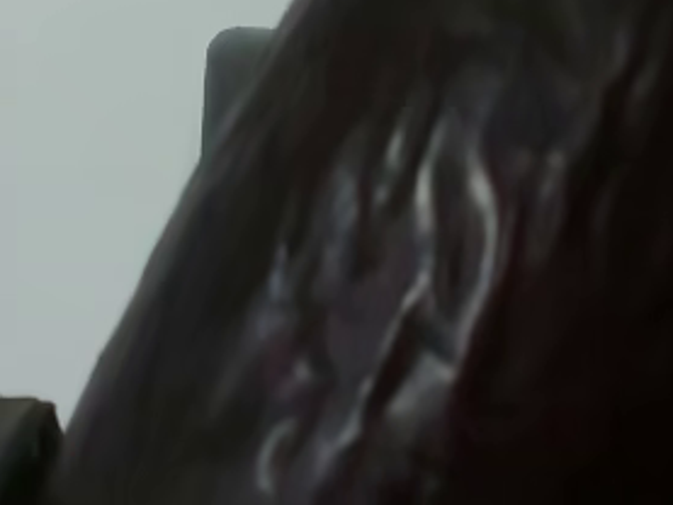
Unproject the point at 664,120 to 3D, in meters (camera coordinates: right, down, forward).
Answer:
(0.019, -0.008, 0.085)

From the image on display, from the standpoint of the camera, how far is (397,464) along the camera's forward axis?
0.274 ft

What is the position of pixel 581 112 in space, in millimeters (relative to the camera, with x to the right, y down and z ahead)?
(14, -8, 84)

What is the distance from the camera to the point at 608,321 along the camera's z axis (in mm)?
85

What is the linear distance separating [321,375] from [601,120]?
0.071 ft

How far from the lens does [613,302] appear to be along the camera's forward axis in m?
0.085

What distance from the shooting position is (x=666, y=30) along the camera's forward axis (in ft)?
0.277

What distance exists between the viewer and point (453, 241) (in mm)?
84

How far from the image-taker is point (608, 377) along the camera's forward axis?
0.085 m

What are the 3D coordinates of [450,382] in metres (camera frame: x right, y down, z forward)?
(0.006, 0.007, 0.083)

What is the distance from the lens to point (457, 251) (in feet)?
0.275

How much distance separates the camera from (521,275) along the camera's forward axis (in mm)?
84

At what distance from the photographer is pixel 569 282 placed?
0.084 meters

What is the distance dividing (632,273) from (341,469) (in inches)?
0.80
